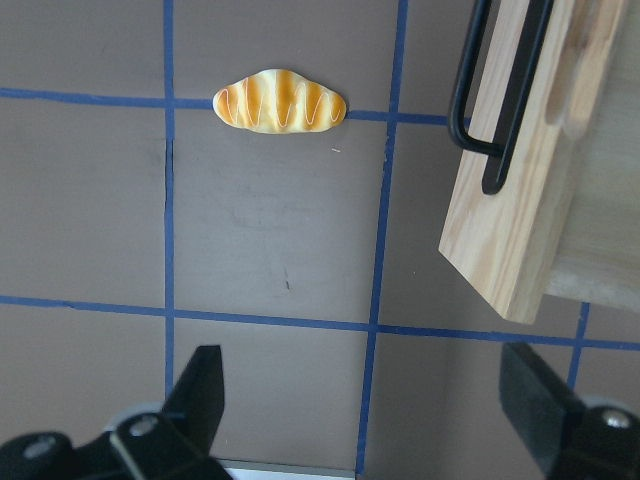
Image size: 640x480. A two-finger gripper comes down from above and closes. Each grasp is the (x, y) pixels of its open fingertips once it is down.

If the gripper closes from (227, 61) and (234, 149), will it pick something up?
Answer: No

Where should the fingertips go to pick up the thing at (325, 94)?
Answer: [[280, 60], [281, 144]]

